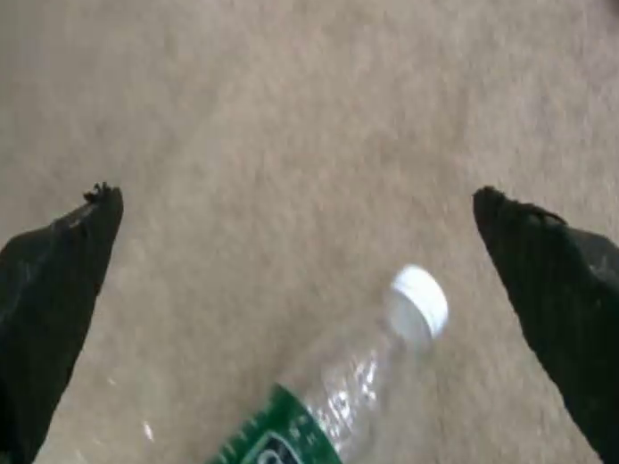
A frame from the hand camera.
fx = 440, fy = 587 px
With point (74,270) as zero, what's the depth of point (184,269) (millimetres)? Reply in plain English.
It's 186 millimetres deeper.
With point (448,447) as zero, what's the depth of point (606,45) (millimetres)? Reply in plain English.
It's 104 millimetres deeper.
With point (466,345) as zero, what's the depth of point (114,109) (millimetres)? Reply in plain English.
It's 72 millimetres deeper.
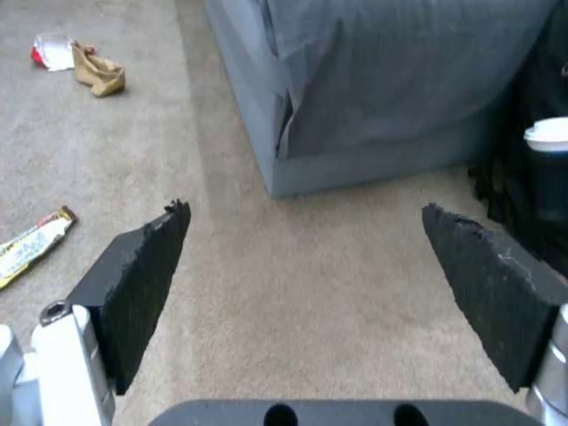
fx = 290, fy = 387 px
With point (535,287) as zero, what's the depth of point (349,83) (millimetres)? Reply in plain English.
It's 355 millimetres deeper.
